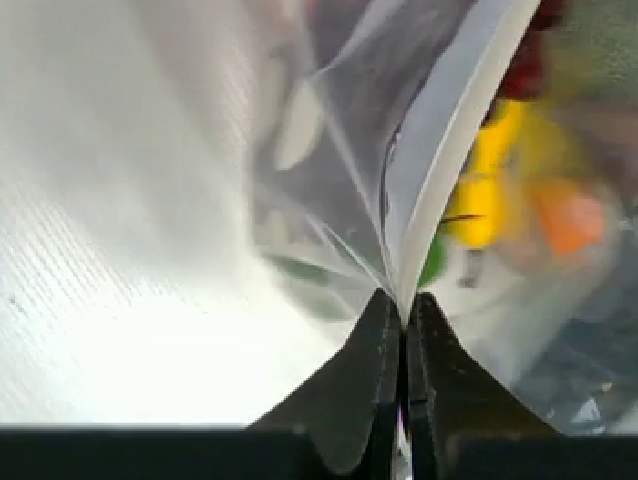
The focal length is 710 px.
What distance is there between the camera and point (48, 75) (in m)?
0.375

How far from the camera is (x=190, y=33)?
0.408 meters

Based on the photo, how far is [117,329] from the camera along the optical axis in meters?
0.403

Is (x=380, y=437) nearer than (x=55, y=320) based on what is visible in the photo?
Yes

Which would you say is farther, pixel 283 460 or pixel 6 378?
pixel 6 378

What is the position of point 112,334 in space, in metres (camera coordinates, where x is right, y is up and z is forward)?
(-0.109, -0.051, 0.401)

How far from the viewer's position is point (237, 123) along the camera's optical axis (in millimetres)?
427

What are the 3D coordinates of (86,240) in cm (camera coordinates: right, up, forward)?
(-12.0, 0.0, 39.1)

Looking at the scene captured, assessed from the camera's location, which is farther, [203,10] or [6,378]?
[203,10]

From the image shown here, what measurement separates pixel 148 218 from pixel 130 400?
100 mm

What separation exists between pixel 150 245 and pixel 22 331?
0.075 m

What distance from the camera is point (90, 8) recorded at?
38.2cm

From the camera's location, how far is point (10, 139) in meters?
0.369

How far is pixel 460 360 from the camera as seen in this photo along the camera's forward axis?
0.331 ft

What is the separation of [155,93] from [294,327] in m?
0.164

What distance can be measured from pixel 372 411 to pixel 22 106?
13.21 inches

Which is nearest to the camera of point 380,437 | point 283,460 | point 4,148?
point 283,460

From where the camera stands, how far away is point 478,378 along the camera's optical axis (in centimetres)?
9.4

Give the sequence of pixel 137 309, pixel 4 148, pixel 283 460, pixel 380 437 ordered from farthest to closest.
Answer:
1. pixel 137 309
2. pixel 4 148
3. pixel 380 437
4. pixel 283 460

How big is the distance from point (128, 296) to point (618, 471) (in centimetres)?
39.0

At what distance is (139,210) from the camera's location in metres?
0.403

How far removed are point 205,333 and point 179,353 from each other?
18 mm

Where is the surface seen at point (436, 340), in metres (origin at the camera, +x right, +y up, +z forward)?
(0.018, -0.016, 0.110)
